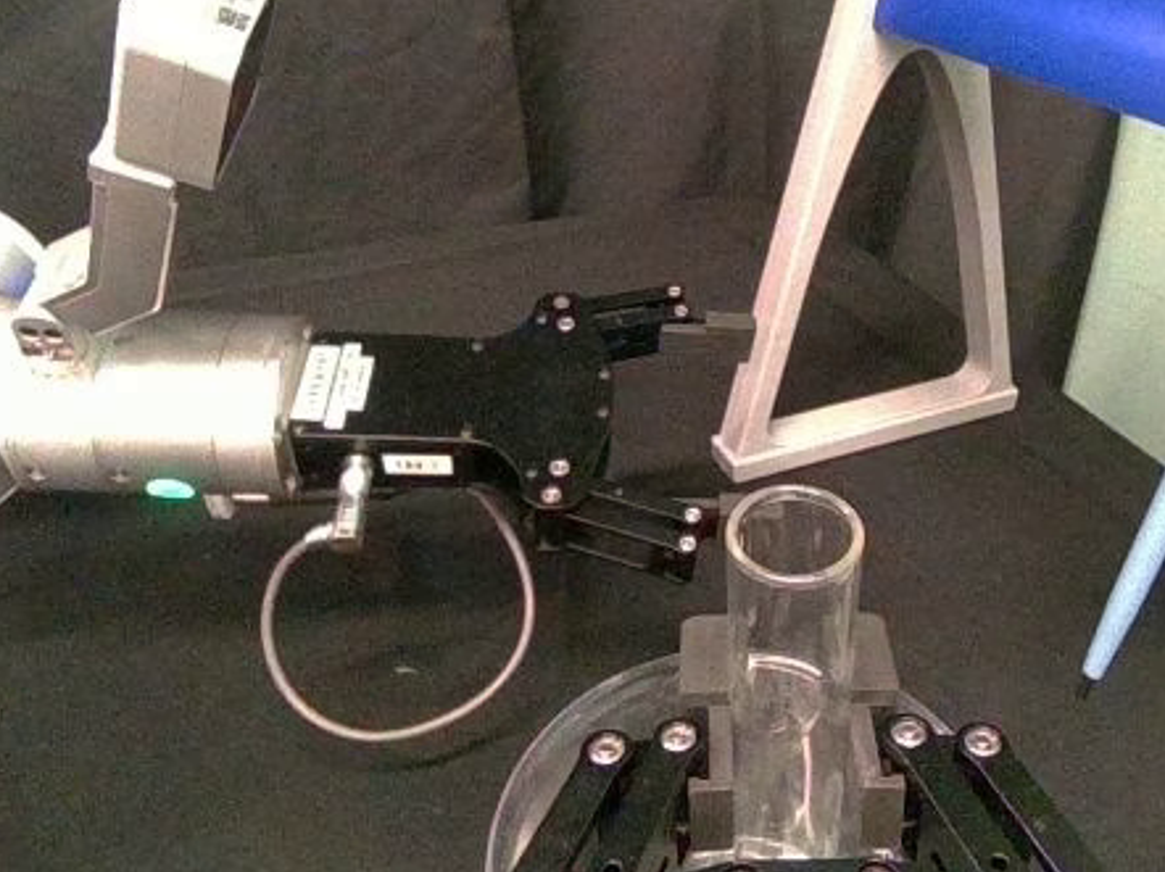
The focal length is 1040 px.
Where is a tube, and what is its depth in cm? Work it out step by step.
Position in the image: (792, 538)
Edge pixels: (731, 671), (852, 671)
Apparent span = 852 - 731 = 121 px
Actual span ≈ 1.6 cm
Distance = focal length * actual span / apparent span = 1040 * 1.6 / 121 = 13.8 cm
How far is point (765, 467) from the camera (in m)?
0.487
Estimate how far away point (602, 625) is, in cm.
39.7
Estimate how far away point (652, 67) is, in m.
0.761
